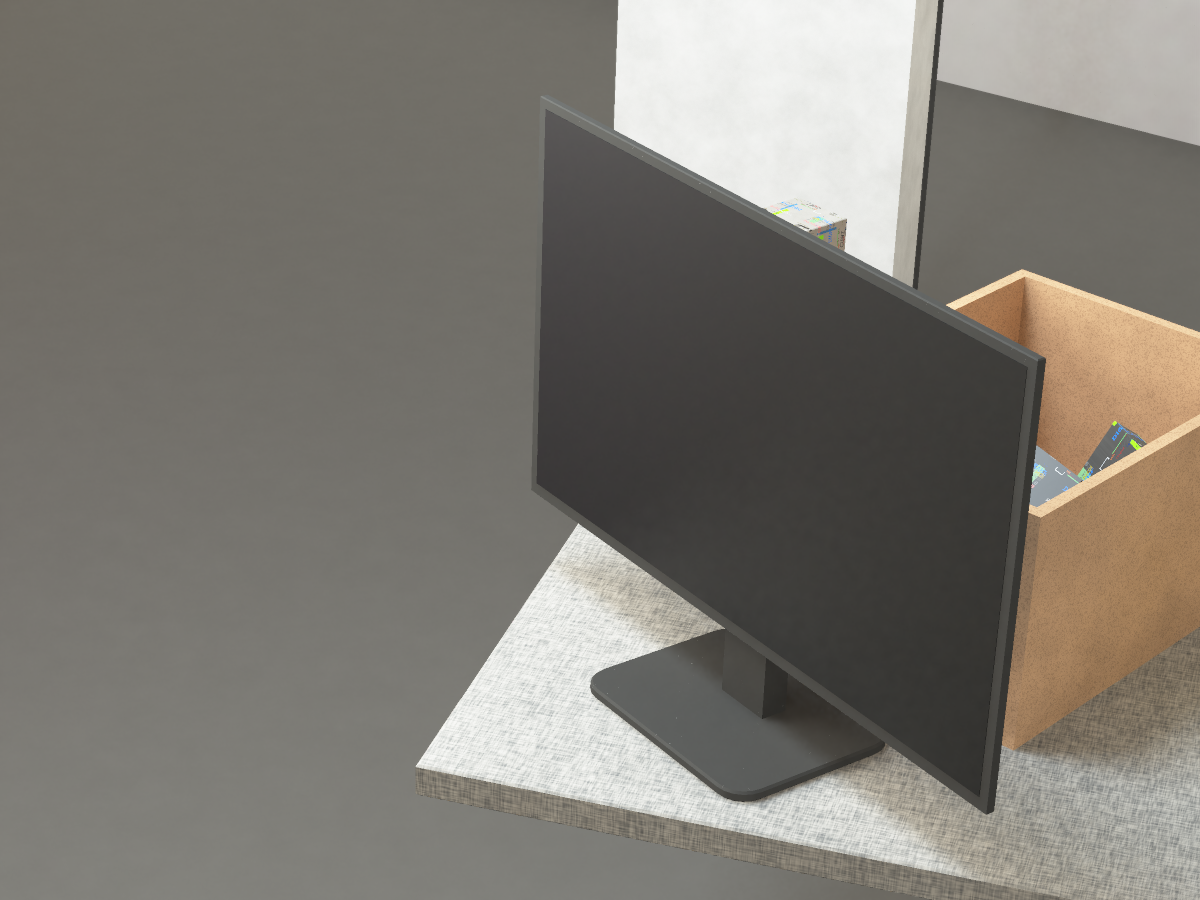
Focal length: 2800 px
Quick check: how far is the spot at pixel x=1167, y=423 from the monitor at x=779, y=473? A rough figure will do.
2 feet.
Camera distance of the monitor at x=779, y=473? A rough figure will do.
7 feet.
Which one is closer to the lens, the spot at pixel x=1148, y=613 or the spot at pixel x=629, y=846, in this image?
The spot at pixel x=1148, y=613.
